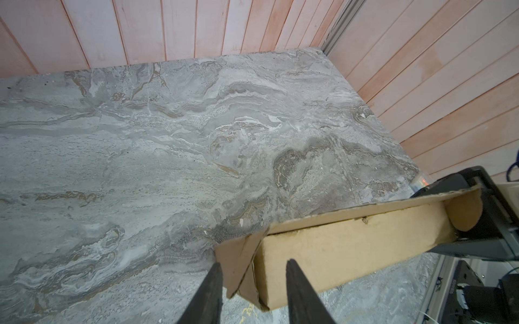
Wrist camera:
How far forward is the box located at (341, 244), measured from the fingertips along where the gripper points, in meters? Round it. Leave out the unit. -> 0.06
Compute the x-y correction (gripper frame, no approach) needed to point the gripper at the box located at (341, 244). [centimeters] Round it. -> right by 8, down by 5
